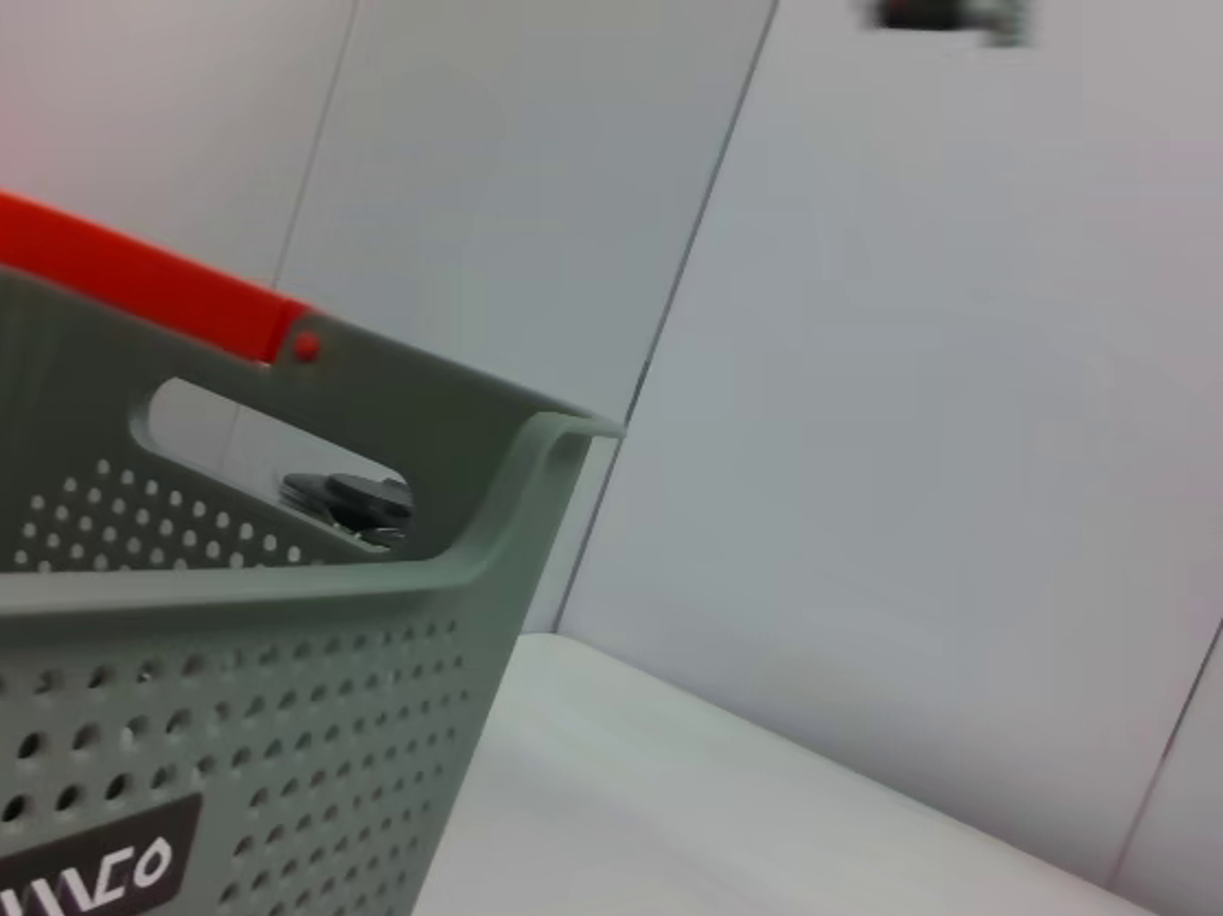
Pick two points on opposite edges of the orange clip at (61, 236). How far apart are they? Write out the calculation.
Real span ≈ 2.3 cm
Endpoints: (48, 279), (69, 212)
Apparent span = √((69 − 48)² + (279 − 212)²) = 70 px
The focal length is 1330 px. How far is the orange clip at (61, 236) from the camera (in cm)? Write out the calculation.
Distance from the camera = focal length × real span / apparent span = 1330 × 2.3 / 70 = 43.7 cm
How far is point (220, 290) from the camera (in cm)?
42.9
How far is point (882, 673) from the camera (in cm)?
87.0
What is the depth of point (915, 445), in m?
0.858
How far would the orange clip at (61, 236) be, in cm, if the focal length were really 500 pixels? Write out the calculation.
Distance from the camera = focal length × real span / apparent span = 500 × 2.3 / 70 = 16.4 cm
